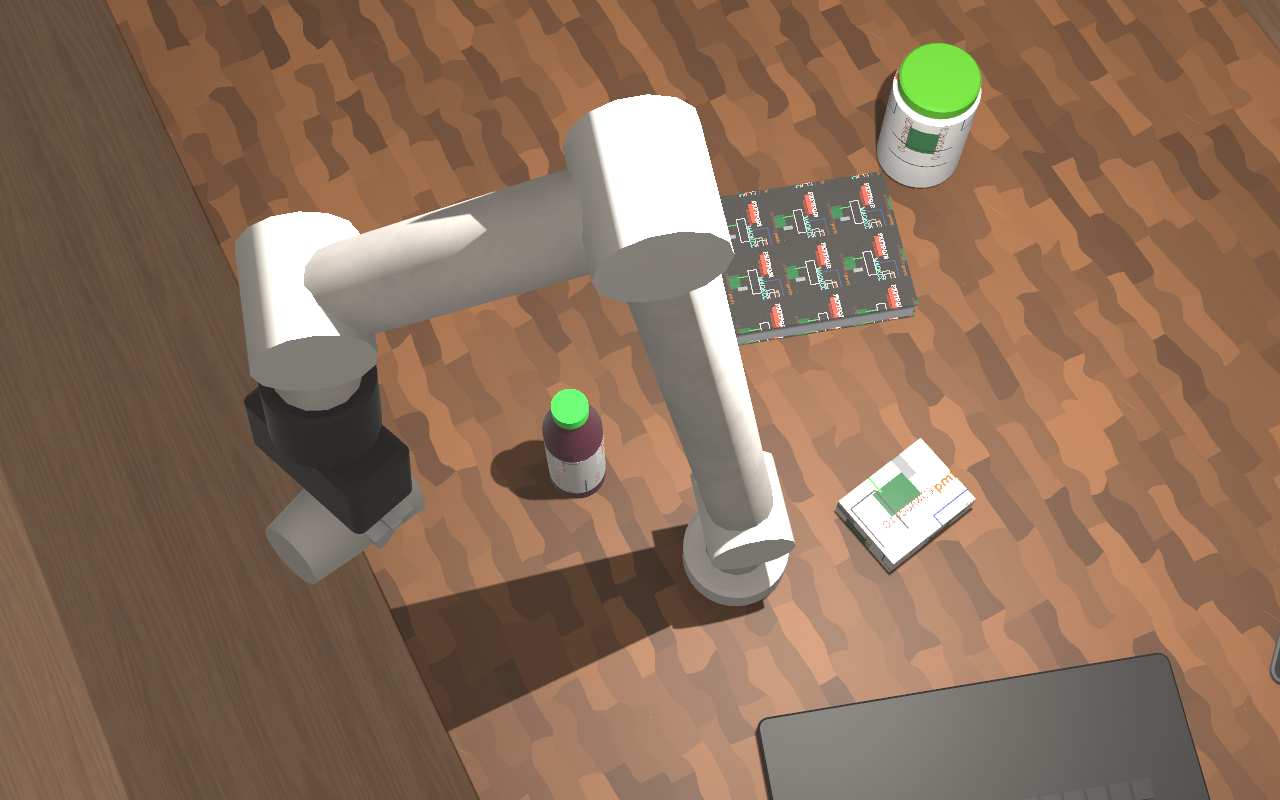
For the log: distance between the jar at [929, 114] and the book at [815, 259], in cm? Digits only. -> 17
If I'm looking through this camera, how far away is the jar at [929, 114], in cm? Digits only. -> 139
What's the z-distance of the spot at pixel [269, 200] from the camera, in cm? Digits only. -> 151
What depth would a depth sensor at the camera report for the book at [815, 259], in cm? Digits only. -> 145
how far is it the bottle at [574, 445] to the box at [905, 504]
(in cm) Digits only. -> 30
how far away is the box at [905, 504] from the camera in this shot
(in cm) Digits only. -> 136
